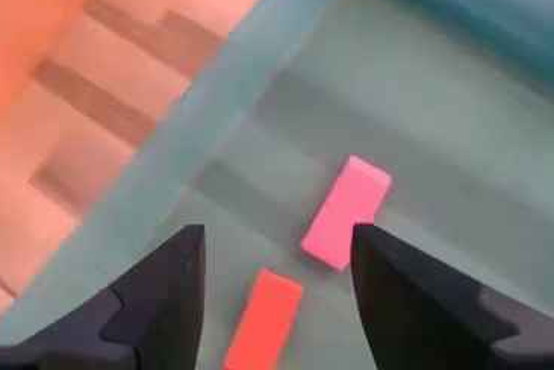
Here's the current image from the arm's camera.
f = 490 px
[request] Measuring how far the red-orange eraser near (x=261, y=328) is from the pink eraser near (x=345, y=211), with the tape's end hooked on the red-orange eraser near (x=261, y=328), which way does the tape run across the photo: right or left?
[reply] right
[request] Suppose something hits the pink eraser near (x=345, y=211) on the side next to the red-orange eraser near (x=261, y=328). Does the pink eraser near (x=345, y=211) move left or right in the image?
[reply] right
